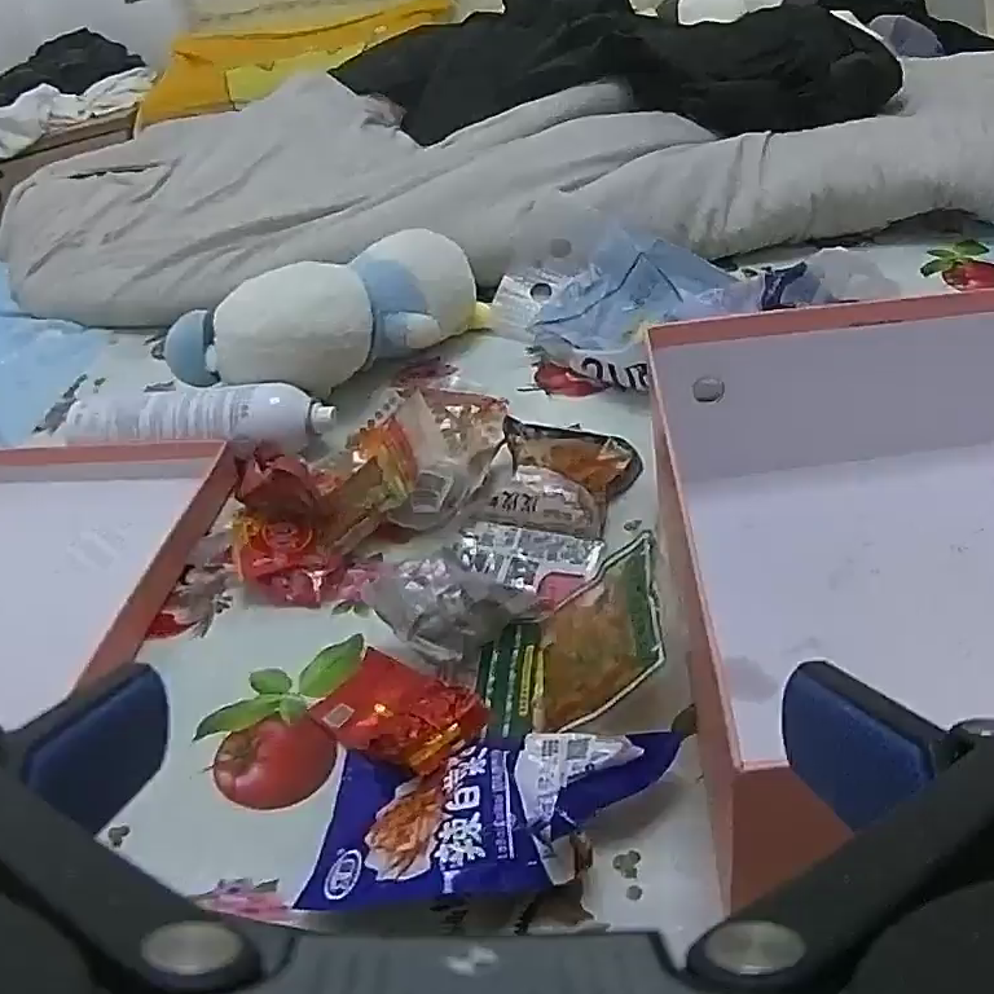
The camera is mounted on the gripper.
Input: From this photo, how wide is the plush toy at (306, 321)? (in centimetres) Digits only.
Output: 10.3
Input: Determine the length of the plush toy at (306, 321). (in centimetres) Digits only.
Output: 26.4
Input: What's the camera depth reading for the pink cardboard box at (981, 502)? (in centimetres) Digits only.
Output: 55.0
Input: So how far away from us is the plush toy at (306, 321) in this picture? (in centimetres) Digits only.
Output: 72.6
